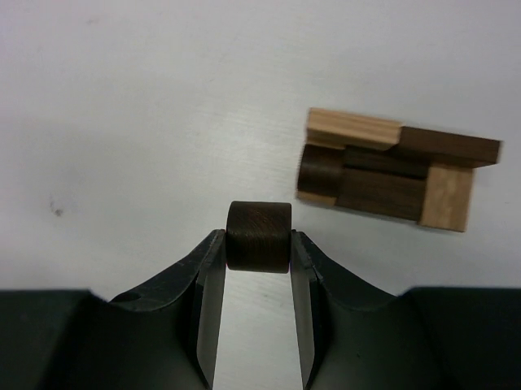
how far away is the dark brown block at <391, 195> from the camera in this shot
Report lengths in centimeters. That's 22.8 centimeters.
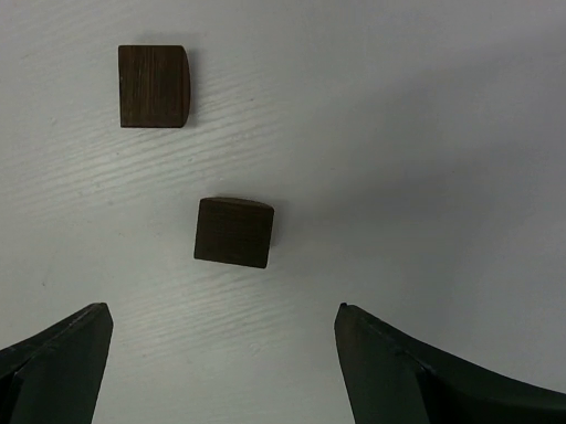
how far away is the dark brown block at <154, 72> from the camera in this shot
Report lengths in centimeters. That's 19.2 centimeters.
